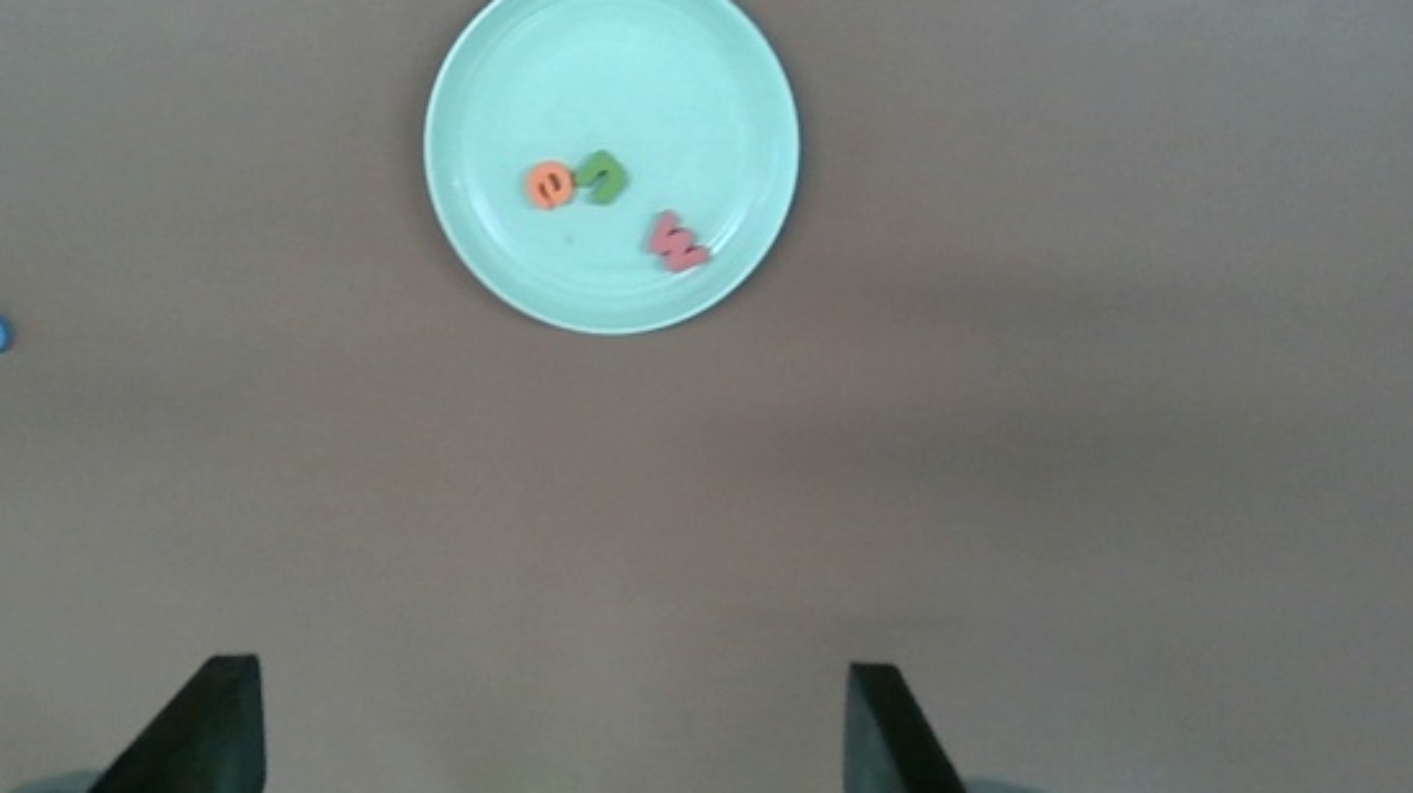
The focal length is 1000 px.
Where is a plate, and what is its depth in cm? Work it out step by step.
Pixel: (618, 58)
Edge pixels: (480, 15), (743, 278)
Span in pixels = √((743 − 480)² + (278 − 15)²) = 372 px
True span ≈ 19.8 cm
Depth = focal length × true span / span in pixels = 1000 × 19.8 / 372 = 53.2 cm
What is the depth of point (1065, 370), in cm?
59.5
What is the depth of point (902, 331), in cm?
58.7
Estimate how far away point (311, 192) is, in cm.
56.2
